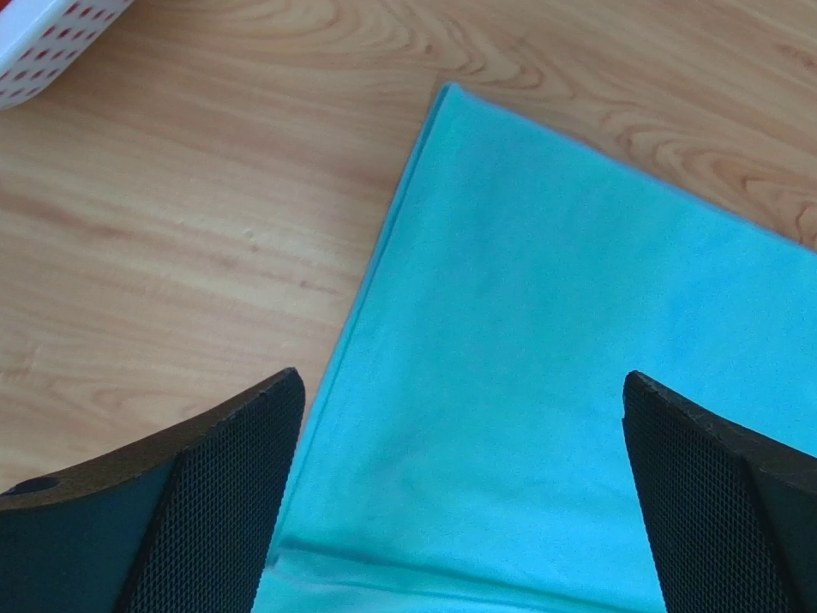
1. If the robot picked up the basket at 39,33, would it need to carry it left or right to reach the mint-green cloth at 561,277?
right
2. camera-relative depth of the mint-green cloth at 561,277 versus the basket at 39,33: closer or farther?
farther
3. in the photo, does the basket at 39,33 have to go down or up to get to the mint-green cloth at 561,277?
down
